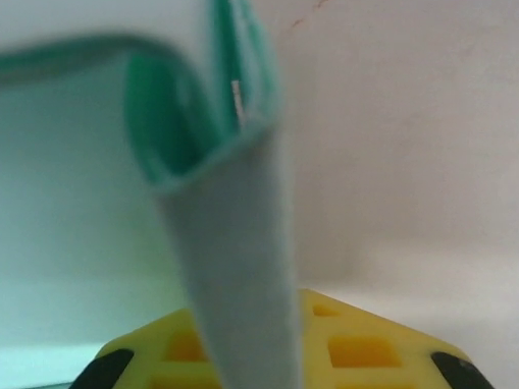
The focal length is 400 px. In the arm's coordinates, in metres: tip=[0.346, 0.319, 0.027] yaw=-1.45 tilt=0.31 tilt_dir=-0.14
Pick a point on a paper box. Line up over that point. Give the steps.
Paper box: pixel (244, 256)
Going straight down, the gripper lands at: (280, 288)
Offset right in the picture ≈ -0.009 m
Offset up in the picture ≈ 0.012 m
Picture right, in the arm's axes = (cos(yaw), sin(yaw)) = (cos(-1.45), sin(-1.45)) = (0.121, -0.993)
Picture up, in the arm's axes = (-sin(yaw), cos(yaw)) = (0.993, 0.121)
Move = offset right * picture right + offset up * picture up = -0.009 * (0.121, -0.993) + 0.012 * (0.993, 0.121) = (0.011, 0.010) m
Target = tip + move = (0.346, 0.319) + (0.011, 0.010) = (0.357, 0.329) m
Length of the move = sqrt(0.011^2 + 0.010^2) = 0.015 m
Lined up already (within 0.02 m)? 0.015 < 0.02, so yes
